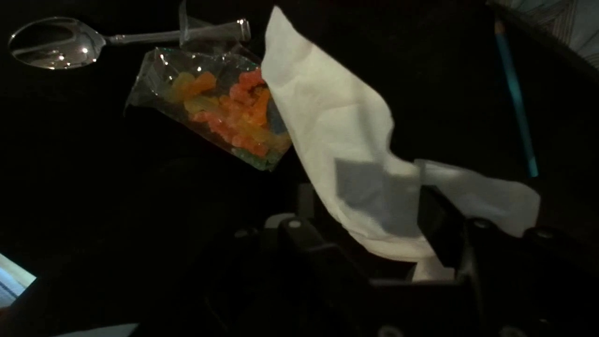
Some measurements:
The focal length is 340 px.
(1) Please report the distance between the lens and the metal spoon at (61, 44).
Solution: 237 millimeters
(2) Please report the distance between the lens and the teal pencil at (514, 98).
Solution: 275 millimeters
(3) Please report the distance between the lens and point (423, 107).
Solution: 282 millimeters
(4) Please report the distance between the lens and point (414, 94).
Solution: 274 millimeters
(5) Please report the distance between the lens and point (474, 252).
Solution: 98 millimeters
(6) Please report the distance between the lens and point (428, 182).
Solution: 170 millimeters
